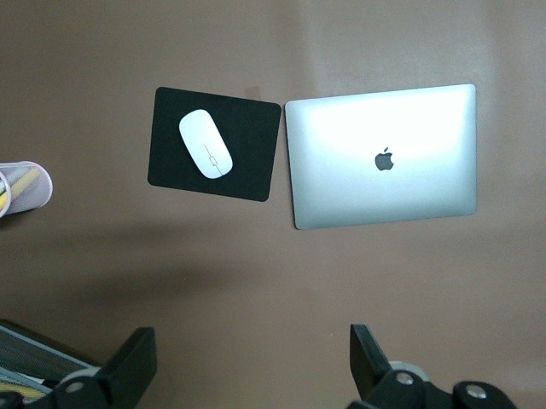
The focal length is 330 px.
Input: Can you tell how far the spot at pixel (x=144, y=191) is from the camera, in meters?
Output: 0.558 m.
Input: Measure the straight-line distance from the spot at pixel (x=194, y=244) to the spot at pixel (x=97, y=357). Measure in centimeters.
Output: 28.9 cm.
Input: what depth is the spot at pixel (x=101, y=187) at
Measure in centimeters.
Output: 55.9 cm.
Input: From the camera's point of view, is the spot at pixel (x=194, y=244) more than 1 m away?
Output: No.
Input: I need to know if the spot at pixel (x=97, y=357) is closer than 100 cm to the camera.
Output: Yes.
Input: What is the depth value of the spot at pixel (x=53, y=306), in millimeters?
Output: 595 mm.
